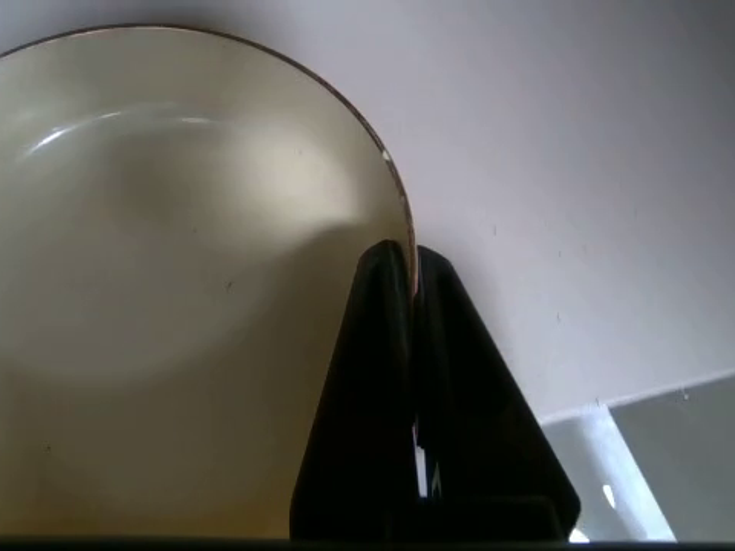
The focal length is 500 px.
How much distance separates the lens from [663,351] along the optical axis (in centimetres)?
13.8

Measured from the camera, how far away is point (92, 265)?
0.507ft

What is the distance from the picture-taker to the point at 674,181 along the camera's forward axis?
137 mm

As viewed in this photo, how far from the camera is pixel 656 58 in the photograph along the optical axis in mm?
142

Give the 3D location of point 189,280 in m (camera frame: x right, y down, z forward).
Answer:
(-0.055, 0.002, 0.154)

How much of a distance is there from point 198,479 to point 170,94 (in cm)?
11.4

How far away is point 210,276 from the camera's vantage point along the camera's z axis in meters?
0.154

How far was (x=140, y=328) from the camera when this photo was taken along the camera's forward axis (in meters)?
0.152

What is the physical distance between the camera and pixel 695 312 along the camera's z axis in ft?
0.446

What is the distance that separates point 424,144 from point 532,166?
3.1 centimetres

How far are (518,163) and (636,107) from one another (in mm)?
37

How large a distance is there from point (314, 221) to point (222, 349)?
0.157 feet

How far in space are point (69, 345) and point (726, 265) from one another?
191mm

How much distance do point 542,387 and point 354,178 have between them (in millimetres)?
78

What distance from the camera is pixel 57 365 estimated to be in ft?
0.491

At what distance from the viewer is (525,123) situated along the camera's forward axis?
0.143 meters

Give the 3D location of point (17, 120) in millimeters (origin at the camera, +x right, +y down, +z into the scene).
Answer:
(-105, -47, 148)

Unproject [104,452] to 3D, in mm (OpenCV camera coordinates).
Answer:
(-77, 52, 145)
